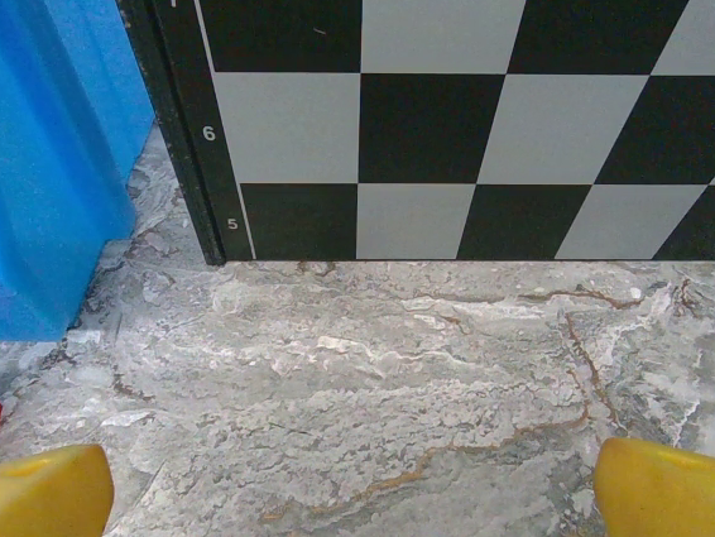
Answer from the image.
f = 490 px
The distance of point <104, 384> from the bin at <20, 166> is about 74 mm.
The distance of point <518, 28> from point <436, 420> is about 115 mm.
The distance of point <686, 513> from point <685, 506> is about 1 mm.
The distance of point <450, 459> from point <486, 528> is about 21 mm.
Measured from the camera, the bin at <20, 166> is 131 mm away.
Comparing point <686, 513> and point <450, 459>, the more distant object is point <450, 459>.
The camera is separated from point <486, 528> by 138 mm.
